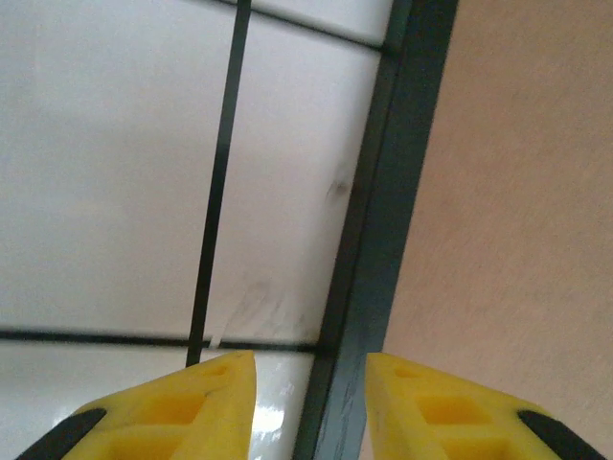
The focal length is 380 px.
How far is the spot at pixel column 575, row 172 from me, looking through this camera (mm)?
145 mm
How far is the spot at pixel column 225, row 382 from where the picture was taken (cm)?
7.4 cm
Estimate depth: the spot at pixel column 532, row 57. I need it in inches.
5.3 in
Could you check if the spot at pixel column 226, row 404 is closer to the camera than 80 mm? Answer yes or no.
Yes
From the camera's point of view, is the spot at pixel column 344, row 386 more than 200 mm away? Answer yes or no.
No
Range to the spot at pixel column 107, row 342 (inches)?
4.1 in
